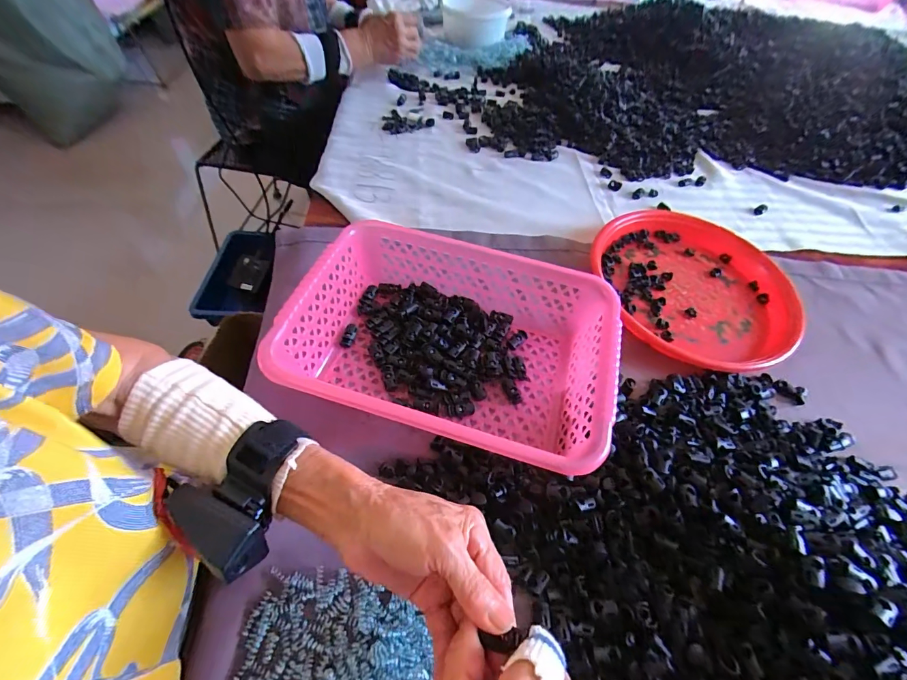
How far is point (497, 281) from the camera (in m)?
0.365
